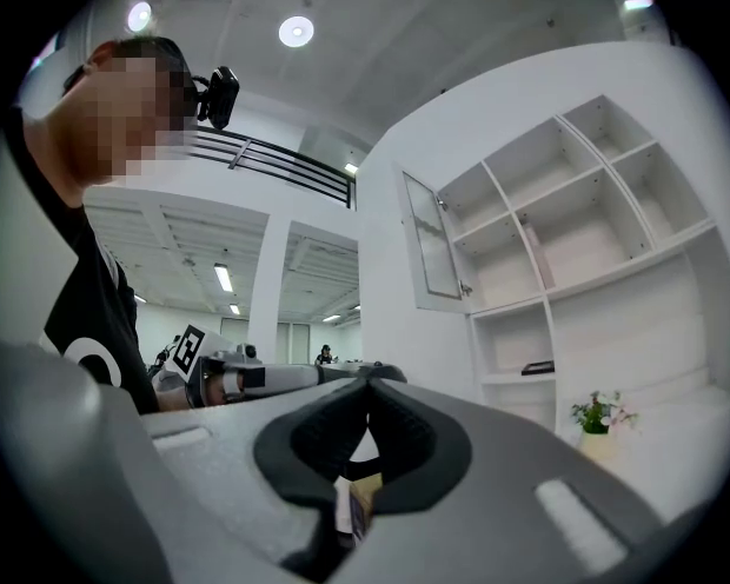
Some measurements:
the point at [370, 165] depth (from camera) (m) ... 2.08
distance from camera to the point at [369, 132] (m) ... 2.92
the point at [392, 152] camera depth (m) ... 1.68
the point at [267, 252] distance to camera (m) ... 1.39
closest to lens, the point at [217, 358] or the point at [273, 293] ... point at [217, 358]
